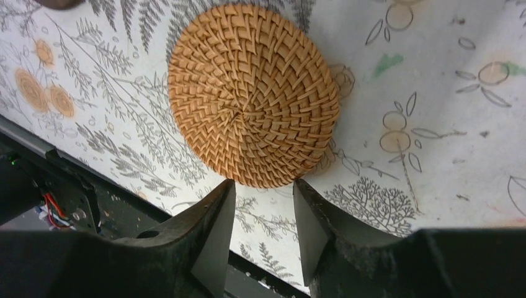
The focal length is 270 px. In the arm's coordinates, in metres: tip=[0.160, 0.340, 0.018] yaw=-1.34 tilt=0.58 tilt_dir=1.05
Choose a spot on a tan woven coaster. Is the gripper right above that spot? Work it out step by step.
Tan woven coaster: pixel (252, 91)
Spot straight below the gripper: (269, 179)
Gap right in the image ≈ -0.008 m
Gap up in the image ≈ 0.051 m
Image right, in the arm's axes = (cos(yaw), sin(yaw)) = (cos(-1.34), sin(-1.34)) = (0.229, -0.973)
Image up, in the arm's axes = (-sin(yaw), cos(yaw)) = (0.973, 0.229)
Move = gap right * image right + gap up * image up = -0.008 * (0.229, -0.973) + 0.051 * (0.973, 0.229) = (0.048, 0.019) m
Goal = tip + move = (0.160, 0.340) + (0.048, 0.019) = (0.208, 0.359) m
Length of the move = sqrt(0.048^2 + 0.019^2) = 0.052 m
Lined up (within 0.02 m)? 0.052 >= 0.02, so no
